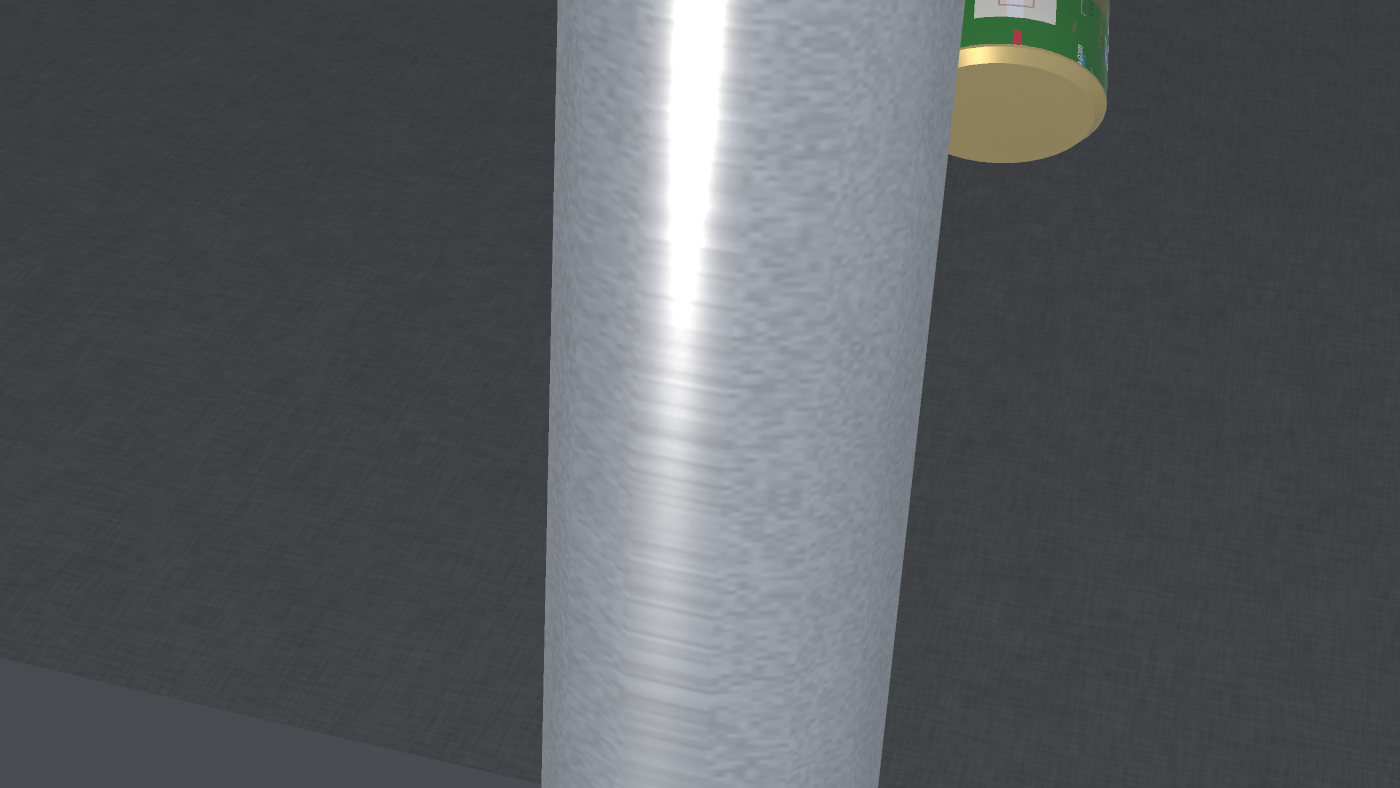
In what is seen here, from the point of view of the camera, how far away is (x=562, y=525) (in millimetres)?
270

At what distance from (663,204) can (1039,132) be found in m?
0.522

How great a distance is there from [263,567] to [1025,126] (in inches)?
50.82

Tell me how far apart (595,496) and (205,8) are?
8.631ft

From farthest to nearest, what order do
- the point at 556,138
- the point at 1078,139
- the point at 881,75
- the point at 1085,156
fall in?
1. the point at 1085,156
2. the point at 1078,139
3. the point at 556,138
4. the point at 881,75

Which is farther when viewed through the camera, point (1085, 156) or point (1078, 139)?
point (1085, 156)

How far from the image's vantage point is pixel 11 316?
220.0 cm

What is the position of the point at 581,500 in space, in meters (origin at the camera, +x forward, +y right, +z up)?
(0.263, -0.015, -0.014)

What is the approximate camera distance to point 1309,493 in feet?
6.520

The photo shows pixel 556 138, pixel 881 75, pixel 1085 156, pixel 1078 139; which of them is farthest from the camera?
pixel 1085 156

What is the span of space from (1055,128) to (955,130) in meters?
0.035

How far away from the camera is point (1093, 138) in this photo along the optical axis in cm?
250.9

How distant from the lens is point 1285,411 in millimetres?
2088

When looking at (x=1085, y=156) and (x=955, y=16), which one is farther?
(x=1085, y=156)

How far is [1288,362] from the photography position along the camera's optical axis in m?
2.153

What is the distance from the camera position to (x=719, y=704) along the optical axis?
0.266 metres

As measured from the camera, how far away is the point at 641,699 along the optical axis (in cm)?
26.8

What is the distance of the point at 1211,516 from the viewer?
6.429 ft

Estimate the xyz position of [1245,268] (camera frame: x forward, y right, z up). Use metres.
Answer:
(2.290, 0.602, 0.139)

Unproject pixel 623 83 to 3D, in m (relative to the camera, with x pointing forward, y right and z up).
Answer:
(0.235, -0.009, 0.035)

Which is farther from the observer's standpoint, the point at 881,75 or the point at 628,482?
the point at 628,482

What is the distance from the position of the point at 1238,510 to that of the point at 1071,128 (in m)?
1.305

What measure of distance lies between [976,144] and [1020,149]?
1.6 centimetres
